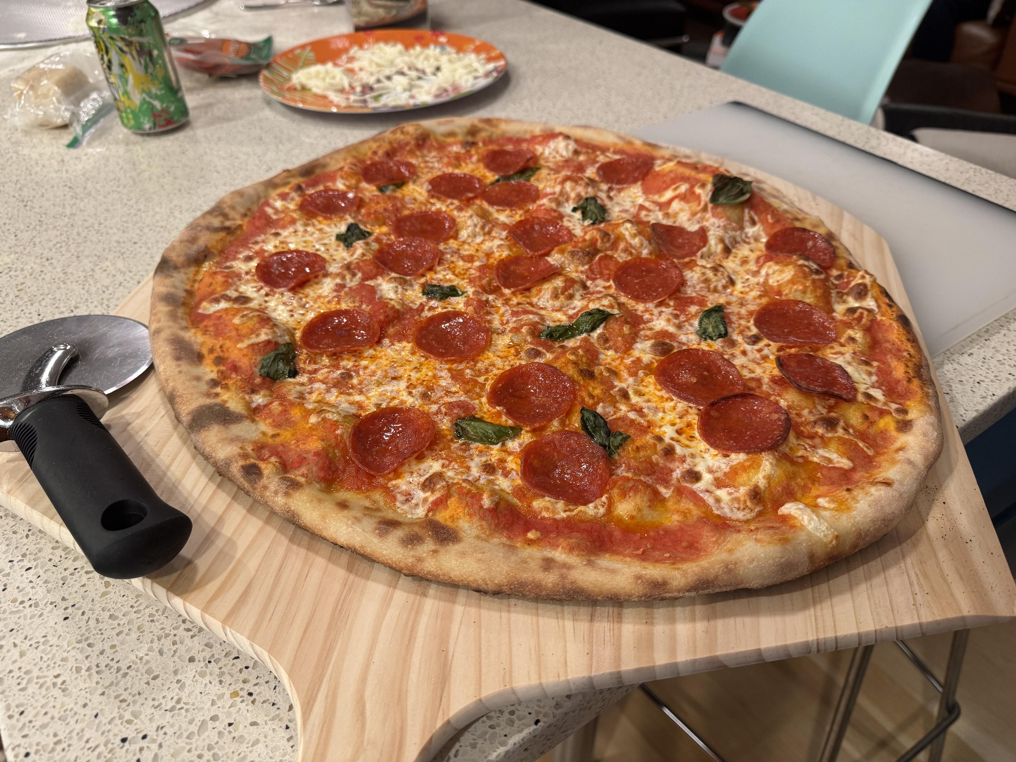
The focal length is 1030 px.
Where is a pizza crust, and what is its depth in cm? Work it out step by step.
Location: (460, 545)
Endpoints: (155, 349), (875, 539)
Size in the image = √((875 - 155)² + (539 - 349)²) = 745 px
Actual size ≈ 36.4 cm
Distance = focal length · actual size / size in the image = 1030 · 36.4 / 745 = 50.3 cm
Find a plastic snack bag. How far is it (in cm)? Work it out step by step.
Location: (219, 55)
Endpoints: (170, 49), (270, 59)
Size in the image = √((270 - 170)² + (59 - 49)²) = 100 px
Actual size ≈ 9.1 cm
Distance = focal length · actual size / size in the image = 1030 · 9.1 / 100 = 93.7 cm
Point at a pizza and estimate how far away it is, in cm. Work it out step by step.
Location: (547, 363)
Endpoints: (156, 302), (937, 424)
Size in the image = √((937 - 156)² + (424 - 302)²) = 790 px
Actual size ≈ 44.7 cm
Distance = focal length · actual size / size in the image = 1030 · 44.7 / 790 = 58.3 cm
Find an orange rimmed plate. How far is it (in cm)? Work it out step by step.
Location: (344, 44)
Endpoints: (259, 78), (503, 54)
Size in the image = √((503 - 259)² + (78 - 54)²) = 245 px
Actual size ≈ 22.4 cm
Distance = focal length · actual size / size in the image = 1030 · 22.4 / 245 = 94.2 cm
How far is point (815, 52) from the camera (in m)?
0.964
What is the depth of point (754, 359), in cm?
58.9
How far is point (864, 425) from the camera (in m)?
0.550
